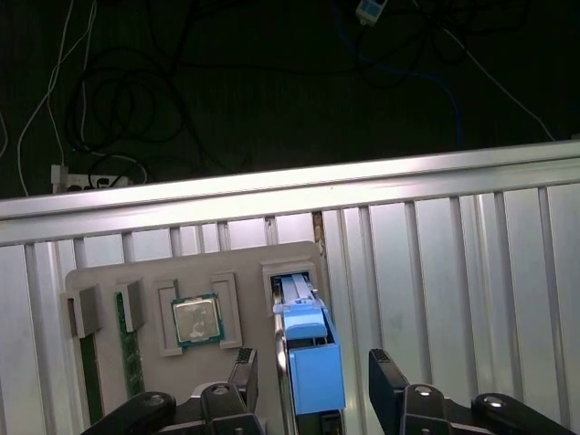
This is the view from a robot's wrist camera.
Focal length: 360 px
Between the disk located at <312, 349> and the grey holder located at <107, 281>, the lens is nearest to the disk.
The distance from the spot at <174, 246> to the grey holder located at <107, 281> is 5.9 centimeters.
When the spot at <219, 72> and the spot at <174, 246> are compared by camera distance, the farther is the spot at <219, 72>.
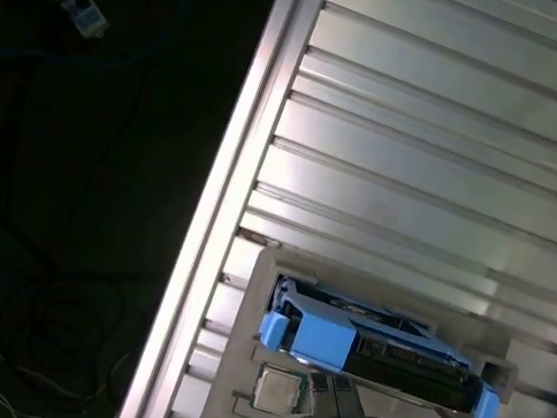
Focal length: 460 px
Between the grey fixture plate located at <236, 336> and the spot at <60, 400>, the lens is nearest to the grey fixture plate located at <236, 336>.
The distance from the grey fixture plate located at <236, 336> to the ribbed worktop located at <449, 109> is 25.4 centimeters.
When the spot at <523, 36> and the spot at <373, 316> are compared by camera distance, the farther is the spot at <523, 36>.
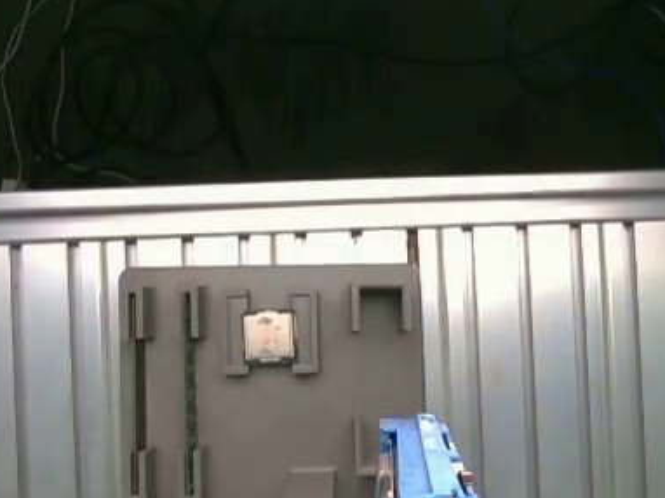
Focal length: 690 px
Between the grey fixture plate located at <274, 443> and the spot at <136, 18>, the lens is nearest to the grey fixture plate located at <274, 443>.
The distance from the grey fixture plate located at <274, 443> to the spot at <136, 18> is 112.7 centimeters.
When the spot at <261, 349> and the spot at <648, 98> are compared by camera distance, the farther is the spot at <648, 98>.
